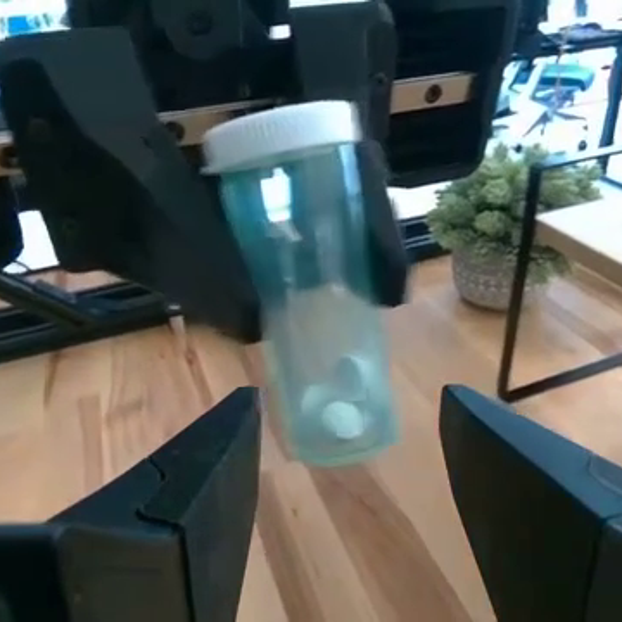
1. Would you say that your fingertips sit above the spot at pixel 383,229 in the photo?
no
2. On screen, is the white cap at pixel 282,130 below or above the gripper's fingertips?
above
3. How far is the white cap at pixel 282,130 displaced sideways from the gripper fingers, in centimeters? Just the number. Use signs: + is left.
1.4
